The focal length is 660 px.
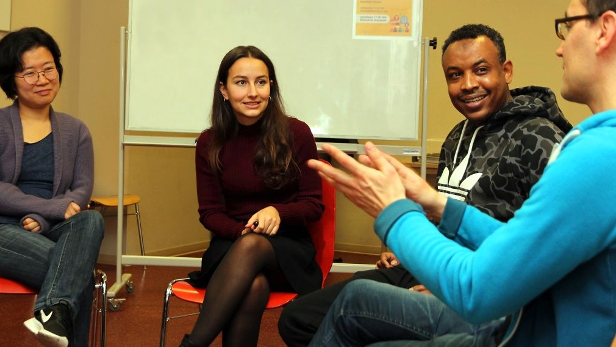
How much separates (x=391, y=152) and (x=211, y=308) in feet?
5.67

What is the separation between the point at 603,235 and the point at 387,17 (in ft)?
8.84

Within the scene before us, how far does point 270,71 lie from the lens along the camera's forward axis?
243cm

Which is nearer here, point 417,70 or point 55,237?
point 55,237

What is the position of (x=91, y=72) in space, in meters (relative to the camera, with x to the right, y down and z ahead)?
(-1.55, -0.72, 4.67)

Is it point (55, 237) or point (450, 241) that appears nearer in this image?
point (450, 241)

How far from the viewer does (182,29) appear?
3456 millimetres

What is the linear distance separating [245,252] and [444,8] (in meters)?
3.76

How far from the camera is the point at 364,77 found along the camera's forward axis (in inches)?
135

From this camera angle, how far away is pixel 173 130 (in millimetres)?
3461

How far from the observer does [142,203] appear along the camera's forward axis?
4733mm

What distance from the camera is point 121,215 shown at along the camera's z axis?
11.5ft

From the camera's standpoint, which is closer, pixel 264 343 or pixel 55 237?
pixel 55 237

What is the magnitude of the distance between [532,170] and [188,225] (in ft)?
12.2

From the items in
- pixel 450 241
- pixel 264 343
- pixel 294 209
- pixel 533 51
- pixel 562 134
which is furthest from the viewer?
pixel 533 51

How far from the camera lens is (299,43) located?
11.3ft

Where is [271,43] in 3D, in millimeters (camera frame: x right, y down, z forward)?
(-194, -682, 3450)

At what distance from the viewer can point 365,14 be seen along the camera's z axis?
3.42m

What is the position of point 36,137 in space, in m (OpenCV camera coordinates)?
(-0.98, -0.13, 2.35)

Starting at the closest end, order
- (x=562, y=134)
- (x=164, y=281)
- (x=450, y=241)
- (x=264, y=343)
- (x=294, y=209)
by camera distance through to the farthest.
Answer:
(x=450, y=241) < (x=562, y=134) < (x=294, y=209) < (x=264, y=343) < (x=164, y=281)

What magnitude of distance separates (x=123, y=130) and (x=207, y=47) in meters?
0.62

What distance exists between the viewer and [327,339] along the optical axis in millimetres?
1363

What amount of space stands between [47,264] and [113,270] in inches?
95.9
